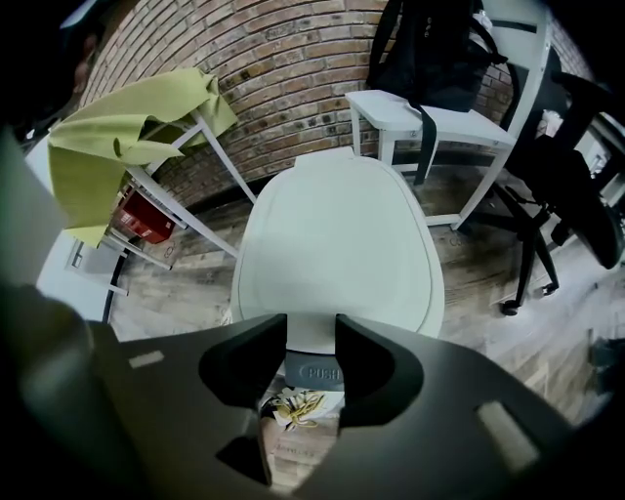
Prompt: What's the spatial distance between the oval white plastic bin lid located at 337,244 and the point at 352,269? Use cm. Just the number.
Response: 2.5

Prompt: How far off is the point at 259,235 from whoever took this picture? Use cm. Just the number.
Response: 14.8

Prompt: I'd like the distance from the camera to the point at 319,324. Use cm. Just the number.
Response: 10.9

